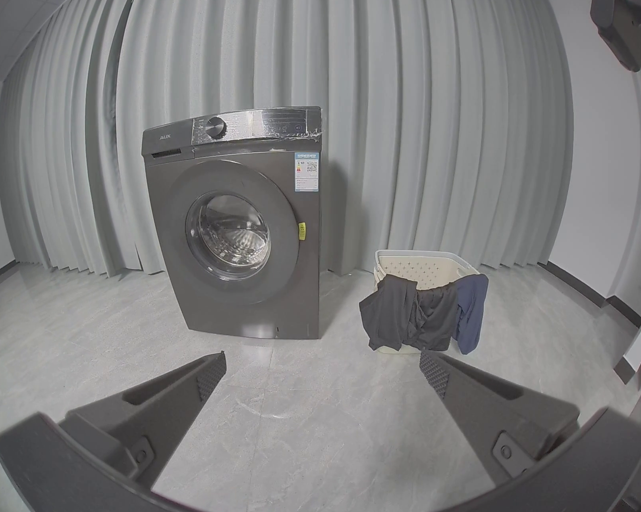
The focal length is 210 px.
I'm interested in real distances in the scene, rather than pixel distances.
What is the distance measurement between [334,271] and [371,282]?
0.245m

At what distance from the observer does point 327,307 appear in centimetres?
103.8

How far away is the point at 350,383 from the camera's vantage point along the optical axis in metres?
0.646

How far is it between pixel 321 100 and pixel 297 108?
60.0 cm

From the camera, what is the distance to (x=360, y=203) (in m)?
1.200

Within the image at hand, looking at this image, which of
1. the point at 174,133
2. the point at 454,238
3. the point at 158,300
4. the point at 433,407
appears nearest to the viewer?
the point at 174,133

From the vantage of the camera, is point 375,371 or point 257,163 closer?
point 257,163

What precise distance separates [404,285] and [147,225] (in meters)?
1.558

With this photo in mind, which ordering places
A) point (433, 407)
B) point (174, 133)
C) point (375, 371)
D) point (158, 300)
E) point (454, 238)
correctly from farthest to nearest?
point (454, 238), point (158, 300), point (375, 371), point (433, 407), point (174, 133)

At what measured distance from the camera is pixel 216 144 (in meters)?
0.502

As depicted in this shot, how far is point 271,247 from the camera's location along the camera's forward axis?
610 millimetres

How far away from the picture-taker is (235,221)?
69.9 centimetres

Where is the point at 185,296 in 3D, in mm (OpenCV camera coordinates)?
(-539, 166, 729)

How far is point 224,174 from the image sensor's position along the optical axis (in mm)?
511

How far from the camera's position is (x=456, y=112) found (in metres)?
0.913

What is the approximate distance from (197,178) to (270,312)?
522 mm

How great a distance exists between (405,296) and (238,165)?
1.978ft

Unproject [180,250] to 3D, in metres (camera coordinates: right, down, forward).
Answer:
(-0.472, -0.017, 0.618)

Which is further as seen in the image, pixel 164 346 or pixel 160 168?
pixel 164 346

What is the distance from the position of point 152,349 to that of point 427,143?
5.774ft

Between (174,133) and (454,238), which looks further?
(454,238)

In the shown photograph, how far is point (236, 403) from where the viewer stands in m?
0.557

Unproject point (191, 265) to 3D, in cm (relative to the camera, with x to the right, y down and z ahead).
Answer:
(-44.6, 3.6, 64.3)
